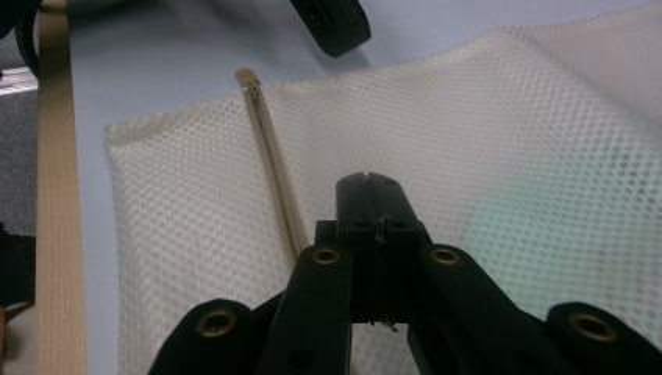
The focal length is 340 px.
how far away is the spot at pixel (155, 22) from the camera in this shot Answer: about 21.9 centimeters
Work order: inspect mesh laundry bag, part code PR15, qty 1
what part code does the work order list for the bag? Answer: The part code listed is PR15.
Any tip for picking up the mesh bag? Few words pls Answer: Pinch a fold of the fabric gently.
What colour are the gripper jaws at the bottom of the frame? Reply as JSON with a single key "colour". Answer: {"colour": "black"}
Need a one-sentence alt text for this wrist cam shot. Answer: A robot gripper reaches over a mesh bag with a zip, lying on a table.
